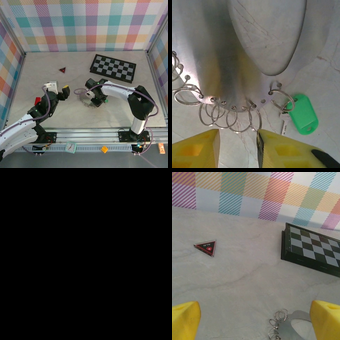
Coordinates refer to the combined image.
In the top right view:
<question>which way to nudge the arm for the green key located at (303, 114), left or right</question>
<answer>For the green key located at (303, 114), it's right.</answer>
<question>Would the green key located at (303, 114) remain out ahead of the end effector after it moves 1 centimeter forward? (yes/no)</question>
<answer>Yes</answer>
